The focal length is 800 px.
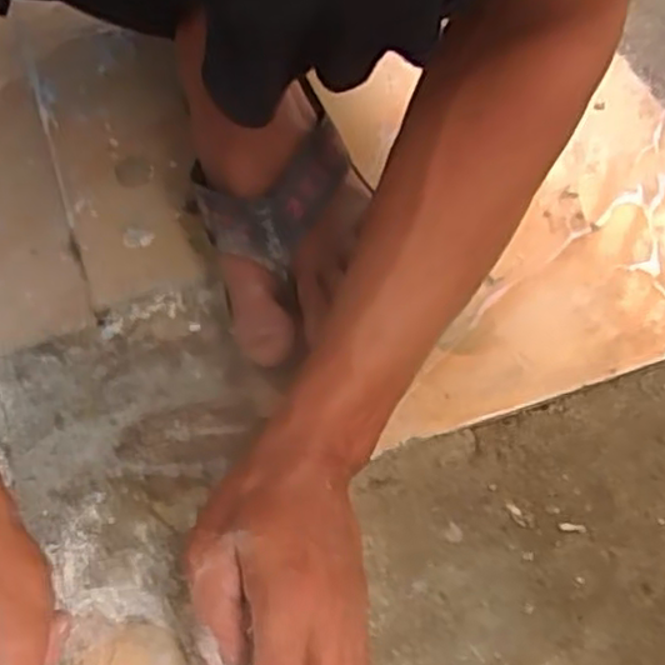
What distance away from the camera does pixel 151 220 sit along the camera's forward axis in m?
0.527

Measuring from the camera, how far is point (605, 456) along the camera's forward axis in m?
0.427

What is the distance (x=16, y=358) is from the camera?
472 millimetres

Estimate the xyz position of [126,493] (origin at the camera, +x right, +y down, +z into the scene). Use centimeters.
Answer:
(-10.9, 8.7, 41.9)

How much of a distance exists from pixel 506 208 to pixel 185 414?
20.4 cm

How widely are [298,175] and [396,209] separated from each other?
3.87 inches

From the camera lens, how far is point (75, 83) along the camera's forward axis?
60.7cm

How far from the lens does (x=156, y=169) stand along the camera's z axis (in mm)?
549

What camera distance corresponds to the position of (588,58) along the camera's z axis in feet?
1.198

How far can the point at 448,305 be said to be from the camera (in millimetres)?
397

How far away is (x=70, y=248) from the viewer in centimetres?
52.0

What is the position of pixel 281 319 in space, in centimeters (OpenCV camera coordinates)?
(-2.7, -0.5, 44.4)

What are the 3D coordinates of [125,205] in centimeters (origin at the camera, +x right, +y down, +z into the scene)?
(-13.2, -7.8, 53.5)

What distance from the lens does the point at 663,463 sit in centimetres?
42.5

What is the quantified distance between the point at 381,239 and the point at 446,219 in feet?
0.106

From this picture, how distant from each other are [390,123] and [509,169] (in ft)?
0.658
